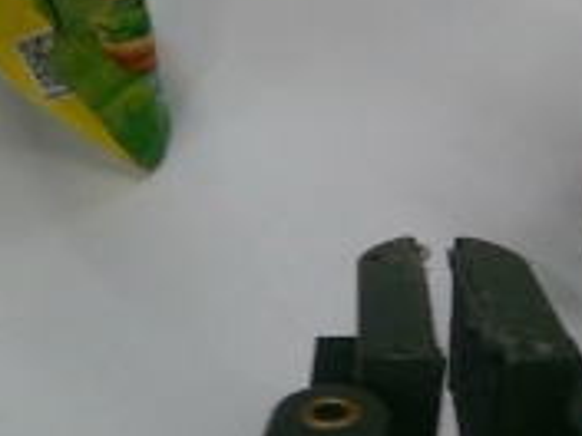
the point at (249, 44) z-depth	10.0 in
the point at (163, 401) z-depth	7.2 in
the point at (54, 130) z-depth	9.9 in
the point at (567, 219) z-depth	7.3 in
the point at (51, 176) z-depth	9.4 in
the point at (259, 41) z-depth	10.0 in
